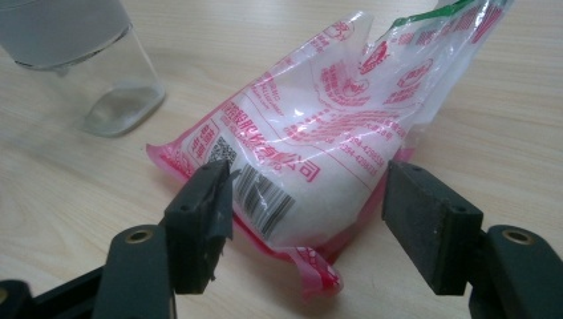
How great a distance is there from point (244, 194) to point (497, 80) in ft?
0.73

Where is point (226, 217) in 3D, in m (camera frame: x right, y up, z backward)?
(-0.016, -0.017, -0.086)

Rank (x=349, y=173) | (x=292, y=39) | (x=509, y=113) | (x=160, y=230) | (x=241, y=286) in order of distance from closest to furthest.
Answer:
(x=160, y=230) < (x=349, y=173) < (x=241, y=286) < (x=509, y=113) < (x=292, y=39)

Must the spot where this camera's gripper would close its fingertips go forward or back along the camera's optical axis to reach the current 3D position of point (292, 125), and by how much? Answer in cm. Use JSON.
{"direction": "forward", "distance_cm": 3.8}

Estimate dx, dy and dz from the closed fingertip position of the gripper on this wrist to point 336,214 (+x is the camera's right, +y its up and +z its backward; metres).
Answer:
(0.015, -0.017, -0.010)

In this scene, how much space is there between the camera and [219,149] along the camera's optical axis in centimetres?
14.5

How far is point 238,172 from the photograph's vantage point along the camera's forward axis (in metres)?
0.13

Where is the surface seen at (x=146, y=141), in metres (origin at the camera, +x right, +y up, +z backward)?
(-0.106, 0.014, -0.228)

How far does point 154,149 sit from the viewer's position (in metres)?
0.19

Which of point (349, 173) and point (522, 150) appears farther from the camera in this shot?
point (522, 150)

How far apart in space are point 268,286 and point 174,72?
0.24 metres

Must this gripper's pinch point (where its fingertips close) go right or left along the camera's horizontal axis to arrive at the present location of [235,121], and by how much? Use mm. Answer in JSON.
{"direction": "left", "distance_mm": 31}

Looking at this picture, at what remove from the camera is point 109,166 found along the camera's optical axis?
0.21 metres

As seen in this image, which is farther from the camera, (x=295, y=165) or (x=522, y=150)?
(x=522, y=150)

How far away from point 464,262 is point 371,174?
5.8 centimetres

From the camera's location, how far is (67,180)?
0.21 meters

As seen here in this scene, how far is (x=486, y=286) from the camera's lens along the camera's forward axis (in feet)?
0.20

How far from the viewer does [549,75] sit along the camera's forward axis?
0.721ft

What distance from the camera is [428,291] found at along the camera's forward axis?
0.13 metres

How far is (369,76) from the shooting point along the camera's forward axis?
188 mm

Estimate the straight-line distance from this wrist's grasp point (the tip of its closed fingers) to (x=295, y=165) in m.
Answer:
0.01

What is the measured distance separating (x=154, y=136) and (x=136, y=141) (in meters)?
0.01

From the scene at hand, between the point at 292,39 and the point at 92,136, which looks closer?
the point at 92,136

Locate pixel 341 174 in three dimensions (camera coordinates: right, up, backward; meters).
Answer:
(0.025, -0.006, -0.121)

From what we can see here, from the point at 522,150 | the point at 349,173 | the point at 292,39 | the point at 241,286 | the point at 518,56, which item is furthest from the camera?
the point at 292,39

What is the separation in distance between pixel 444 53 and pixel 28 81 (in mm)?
412

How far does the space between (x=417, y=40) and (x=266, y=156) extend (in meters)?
0.12
